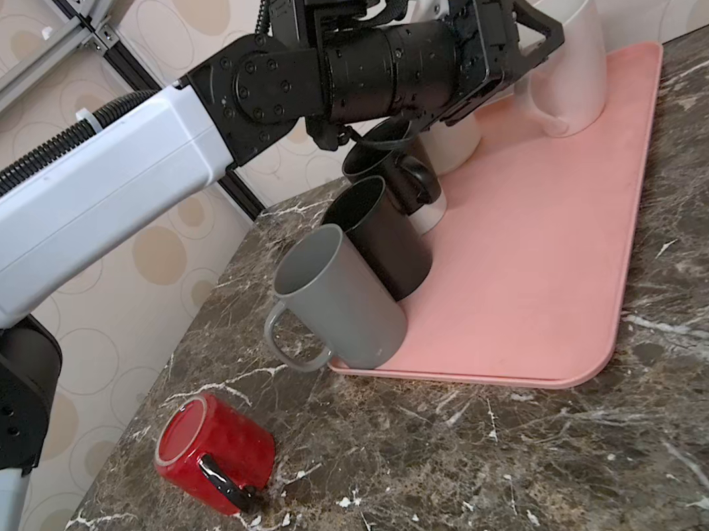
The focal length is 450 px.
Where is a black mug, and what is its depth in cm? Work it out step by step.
Location: (390, 245)
Edge pixels: (343, 191), (425, 277)
Apparent size = √((425 - 343)² + (277 - 191)²) = 119 px
Physical size ≈ 12.1 cm
Distance = focal length · physical size / apparent size = 450 · 12.1 / 119 = 45.8 cm
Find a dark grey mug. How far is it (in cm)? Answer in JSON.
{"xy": [328, 287], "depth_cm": 36.9}
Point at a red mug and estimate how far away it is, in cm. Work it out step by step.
Location: (213, 453)
Edge pixels: (167, 423), (265, 485)
Apparent size = √((265 - 167)² + (485 - 423)²) = 116 px
Physical size ≈ 11.2 cm
Distance = focal length · physical size / apparent size = 450 · 11.2 / 116 = 43.4 cm
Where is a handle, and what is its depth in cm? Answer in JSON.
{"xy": [315, 364], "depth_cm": 43.2}
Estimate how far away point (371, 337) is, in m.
0.407
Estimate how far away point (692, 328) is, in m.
0.273
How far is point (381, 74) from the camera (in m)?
0.302
